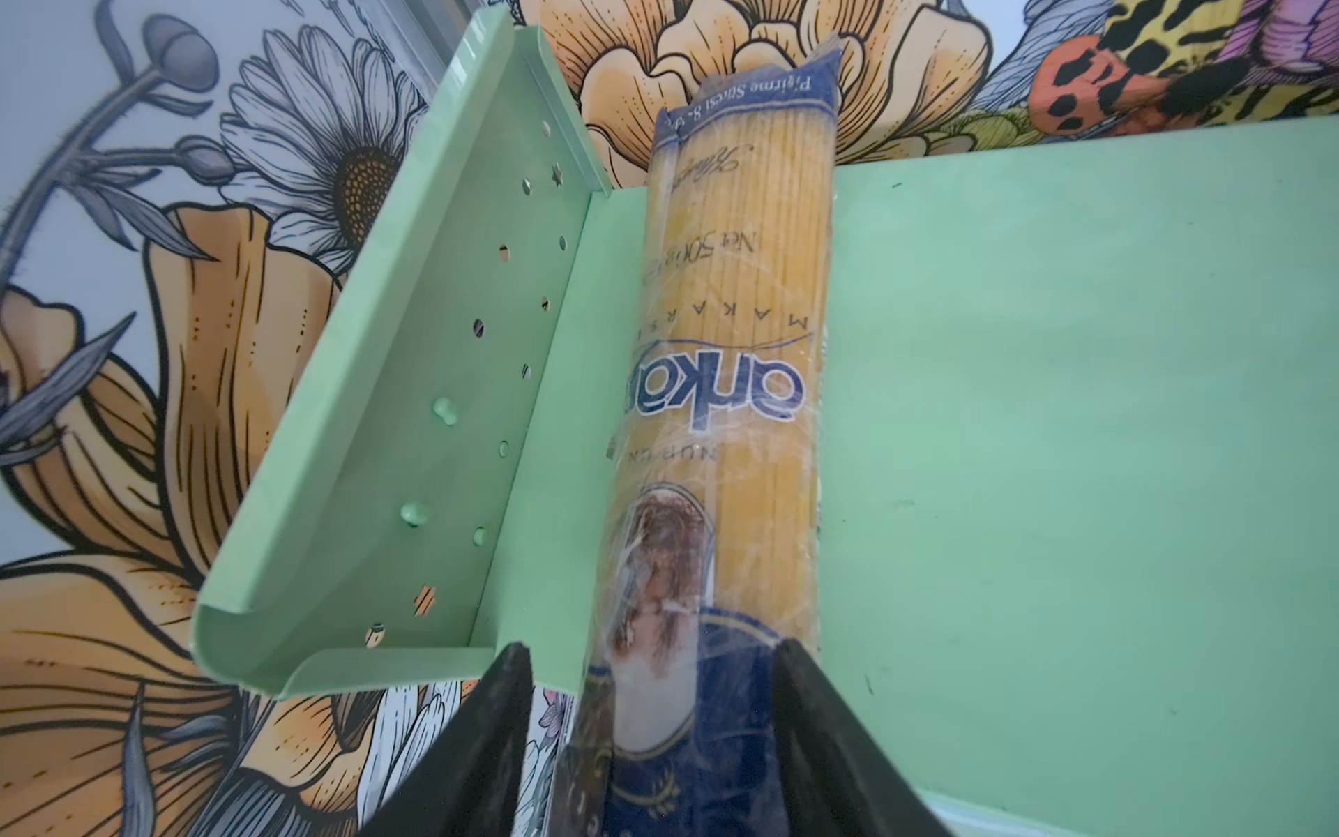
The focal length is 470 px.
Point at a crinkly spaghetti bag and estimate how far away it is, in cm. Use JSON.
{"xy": [704, 579], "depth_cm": 11.3}
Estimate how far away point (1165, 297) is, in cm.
13.9
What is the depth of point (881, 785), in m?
0.06
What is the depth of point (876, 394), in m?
0.15
